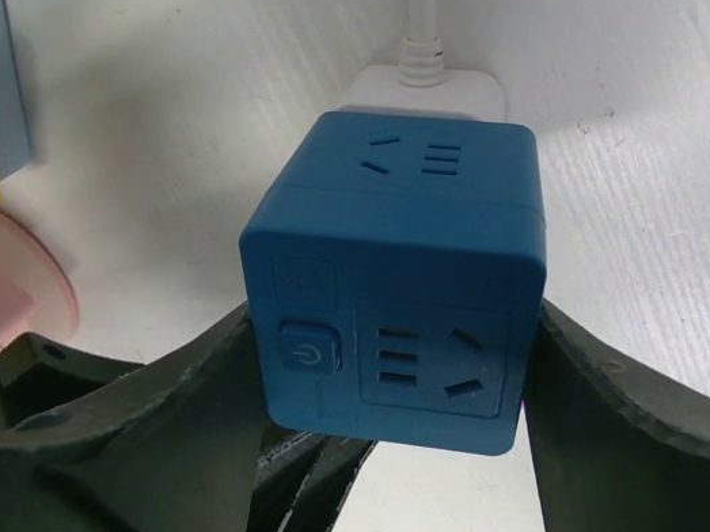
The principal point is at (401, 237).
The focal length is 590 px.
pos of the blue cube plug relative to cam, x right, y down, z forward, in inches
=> (0.0, 0.0, 4.3)
